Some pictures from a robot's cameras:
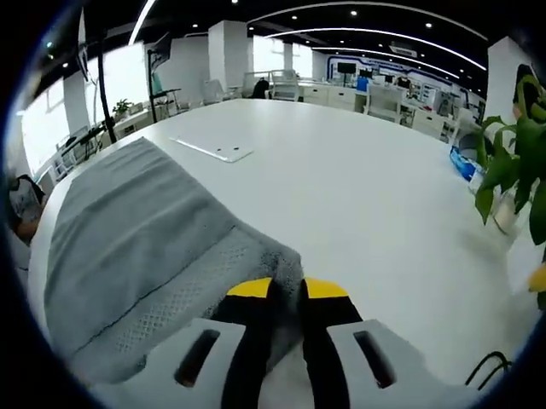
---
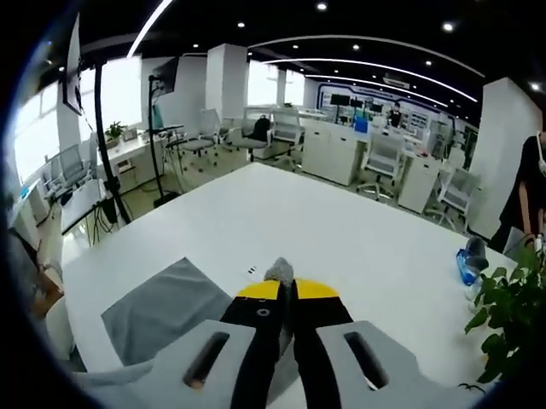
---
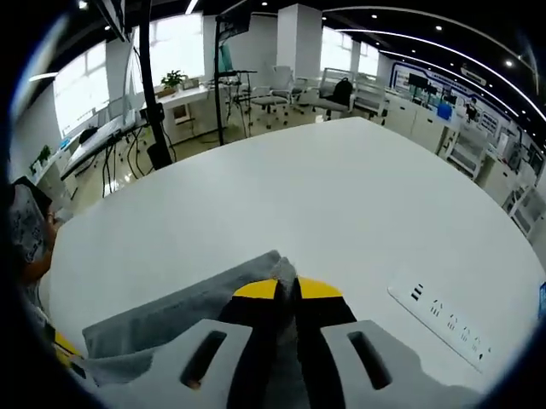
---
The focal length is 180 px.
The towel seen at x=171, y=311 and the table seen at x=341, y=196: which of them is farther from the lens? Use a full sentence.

For the towel seen at x=171, y=311 versus the table seen at x=341, y=196, the deeper object is the table.

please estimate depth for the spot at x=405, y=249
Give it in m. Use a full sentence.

The estimated depth of the spot at x=405, y=249 from the camera is 0.207m.

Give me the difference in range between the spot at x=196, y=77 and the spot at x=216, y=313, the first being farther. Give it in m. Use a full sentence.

The spot at x=196, y=77 is more remote from the camera than the spot at x=216, y=313 by 1.825m.

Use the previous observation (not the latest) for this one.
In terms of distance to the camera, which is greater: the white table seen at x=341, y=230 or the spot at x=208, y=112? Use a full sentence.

Given the white table seen at x=341, y=230 and the spot at x=208, y=112, the farther one from the lens is the spot at x=208, y=112.

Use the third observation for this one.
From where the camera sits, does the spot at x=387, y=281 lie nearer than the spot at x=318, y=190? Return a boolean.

true

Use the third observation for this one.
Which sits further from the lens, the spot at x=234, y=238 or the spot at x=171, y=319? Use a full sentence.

In terms of distance to the camera, between the spot at x=171, y=319 and the spot at x=234, y=238 the larger belongs to the spot at x=234, y=238.

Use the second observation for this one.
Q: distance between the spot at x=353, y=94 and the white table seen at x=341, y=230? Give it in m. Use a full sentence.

Between the spot at x=353, y=94 and the white table seen at x=341, y=230, the distance is 6.888m.

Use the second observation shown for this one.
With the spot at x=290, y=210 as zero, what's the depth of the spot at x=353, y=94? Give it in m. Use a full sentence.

Relative to the spot at x=290, y=210, the spot at x=353, y=94 is further back by 4.912m.

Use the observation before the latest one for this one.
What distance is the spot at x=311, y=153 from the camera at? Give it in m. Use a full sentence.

The distance from the camera to the spot at x=311, y=153 is 2.651m.

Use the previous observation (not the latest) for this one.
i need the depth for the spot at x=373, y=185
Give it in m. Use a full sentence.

The distance between the lens and the spot at x=373, y=185 is 2.448m.

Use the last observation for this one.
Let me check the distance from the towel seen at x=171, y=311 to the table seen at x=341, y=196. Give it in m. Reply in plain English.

Straight-line distance, the towel seen at x=171, y=311 to the table seen at x=341, y=196: 0.297m.

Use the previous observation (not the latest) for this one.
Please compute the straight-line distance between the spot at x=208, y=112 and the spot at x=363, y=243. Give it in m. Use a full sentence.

A string stretched from the spot at x=208, y=112 to the spot at x=363, y=243 would measure 3.418m.

